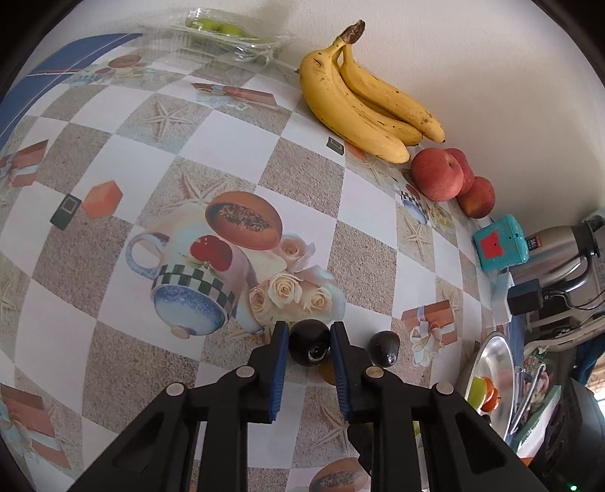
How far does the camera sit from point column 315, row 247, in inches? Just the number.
6.5
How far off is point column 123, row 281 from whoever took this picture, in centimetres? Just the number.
10.1
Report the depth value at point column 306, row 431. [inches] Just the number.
4.8
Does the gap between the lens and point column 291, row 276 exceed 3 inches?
yes
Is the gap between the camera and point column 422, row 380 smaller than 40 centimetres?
yes
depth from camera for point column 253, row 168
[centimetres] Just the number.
16.0
